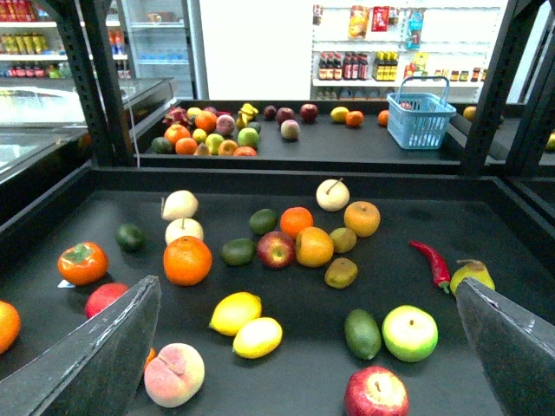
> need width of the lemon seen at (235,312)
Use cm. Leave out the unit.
6.1
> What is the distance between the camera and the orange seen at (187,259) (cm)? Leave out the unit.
66.2
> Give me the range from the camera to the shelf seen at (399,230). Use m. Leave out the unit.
0.872
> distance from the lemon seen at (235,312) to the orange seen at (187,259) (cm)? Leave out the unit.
14.7
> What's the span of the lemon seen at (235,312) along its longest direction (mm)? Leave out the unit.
93
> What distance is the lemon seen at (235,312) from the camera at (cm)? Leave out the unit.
59.1
